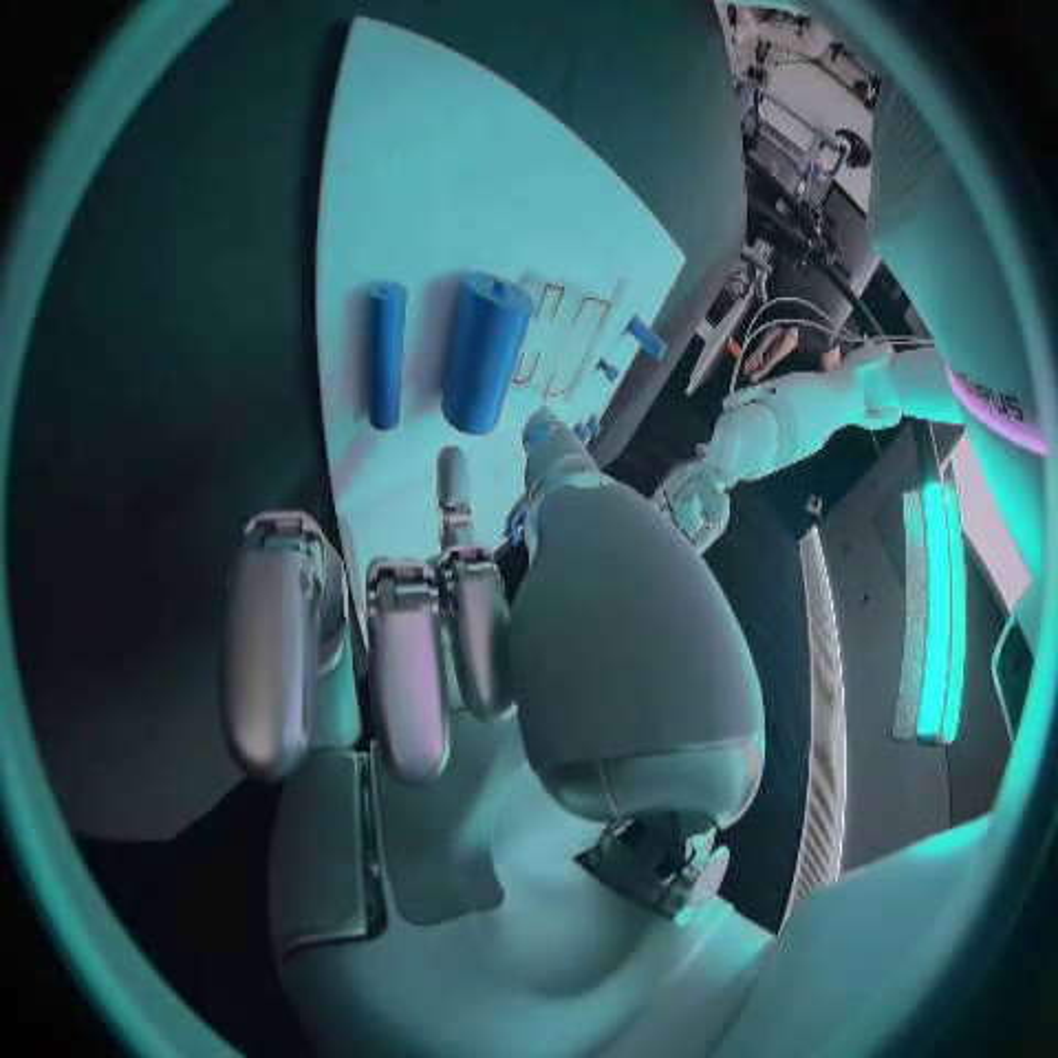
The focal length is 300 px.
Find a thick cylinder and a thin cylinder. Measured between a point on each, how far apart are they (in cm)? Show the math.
Thick cylinder: pixel (486, 347), depth ≈ 11.9 cm
Thin cylinder: pixel (386, 351), depth ≈ 9.7 cm
Difference in the image plane ≈ 3.6 cm
Depth difference = 11.9 − 9.7 = 2.2 cm
Distance = √(difference in the image plane² + depth difference²) = √(3.6² + 2.2²) = 4.2 cm
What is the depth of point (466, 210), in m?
0.094
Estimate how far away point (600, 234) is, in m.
0.157
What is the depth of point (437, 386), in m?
0.150
